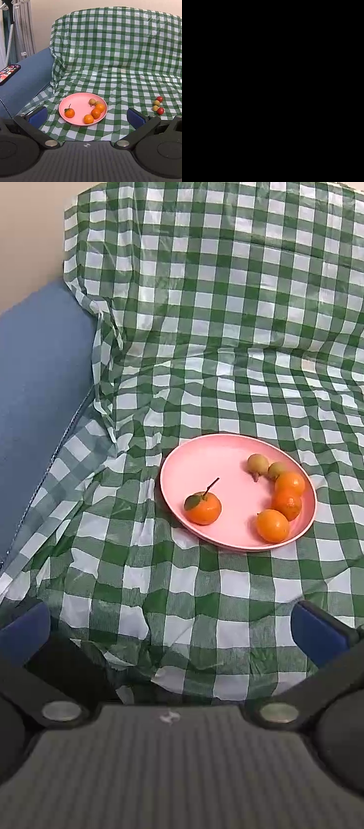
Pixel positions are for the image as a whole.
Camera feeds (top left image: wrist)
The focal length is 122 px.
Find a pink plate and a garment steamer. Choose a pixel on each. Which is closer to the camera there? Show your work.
Pink plate: at (79, 102), depth ≈ 54.5 cm
Garment steamer: at (9, 1), depth ≈ 61.4 cm
Depths: 54.5 < 61.4
Closer: pink plate
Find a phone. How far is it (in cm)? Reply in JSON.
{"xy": [5, 74], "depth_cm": 43.4}
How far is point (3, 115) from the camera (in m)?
0.346
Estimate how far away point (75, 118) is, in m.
0.457
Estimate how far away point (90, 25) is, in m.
0.771
